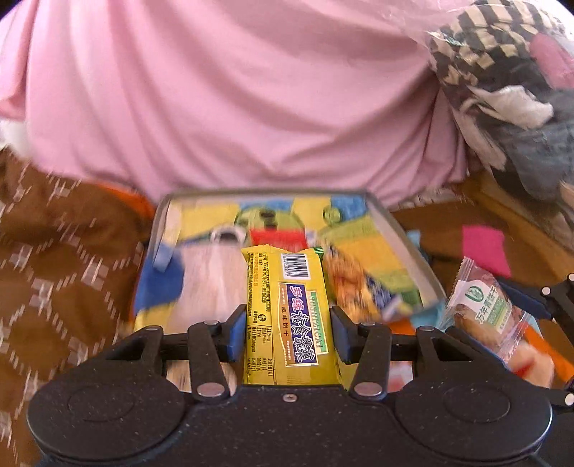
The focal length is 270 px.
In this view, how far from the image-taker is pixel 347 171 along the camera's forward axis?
454 mm

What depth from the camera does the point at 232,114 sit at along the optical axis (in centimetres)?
36.7

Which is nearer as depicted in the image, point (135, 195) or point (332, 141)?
point (135, 195)

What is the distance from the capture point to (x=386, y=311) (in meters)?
0.29

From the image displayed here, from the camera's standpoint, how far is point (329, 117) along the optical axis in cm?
39.6

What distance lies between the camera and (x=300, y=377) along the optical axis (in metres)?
0.12

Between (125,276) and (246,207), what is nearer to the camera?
(125,276)

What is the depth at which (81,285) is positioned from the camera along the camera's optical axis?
21.2cm

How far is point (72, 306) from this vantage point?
0.644 feet

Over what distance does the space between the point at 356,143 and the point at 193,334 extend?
0.43 meters

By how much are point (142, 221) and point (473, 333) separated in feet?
1.27

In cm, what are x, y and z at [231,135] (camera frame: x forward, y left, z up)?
(37.4, 8.9, 16.8)

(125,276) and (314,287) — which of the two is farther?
(125,276)

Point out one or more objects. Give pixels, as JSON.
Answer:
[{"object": "clear packet", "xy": [484, 308]}]

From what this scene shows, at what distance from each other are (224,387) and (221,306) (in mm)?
180

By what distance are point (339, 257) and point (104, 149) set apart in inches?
15.22

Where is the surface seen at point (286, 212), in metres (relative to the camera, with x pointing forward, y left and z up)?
(0.428, 0.005, 0.055)

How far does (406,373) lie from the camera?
0.814 feet
